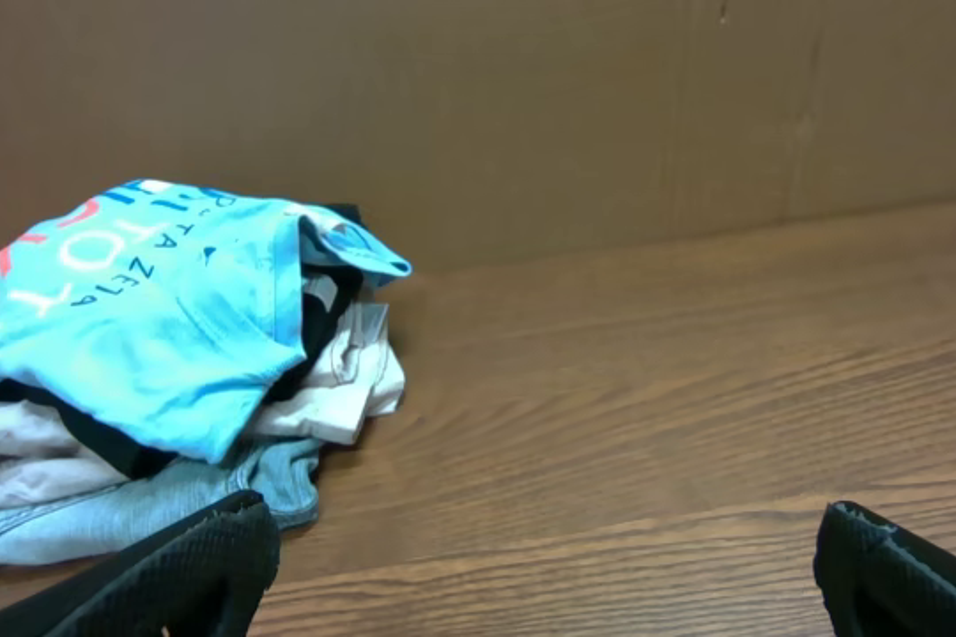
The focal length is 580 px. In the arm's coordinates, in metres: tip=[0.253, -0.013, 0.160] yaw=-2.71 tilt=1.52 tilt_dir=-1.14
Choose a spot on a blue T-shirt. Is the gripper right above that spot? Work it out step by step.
Blue T-shirt: at (142, 292)
Spot straight below the gripper: below the picture
Offset right in the picture ≈ -0.252 m
Offset up in the picture ≈ 0.246 m
Picture right, in the arm's axes = (cos(yaw), sin(yaw)) = (cos(-2.71), sin(-2.71)) = (-0.908, -0.418)
Picture up, in the arm's axes = (-sin(yaw), cos(yaw)) = (0.418, -0.908)
Move = offset right × picture right + offset up × picture up = -0.252 × (-0.908, -0.418) + 0.246 × (0.418, -0.908) = (0.332, -0.118) m
Target = tip + move = (0.253, -0.013) + (0.332, -0.118) = (0.585, -0.131) m
Distance to move = √(0.332² + (-0.118)²) = 0.352 m
Lined up (within 0.02 m)? 0.352 ≥ 0.02, so no
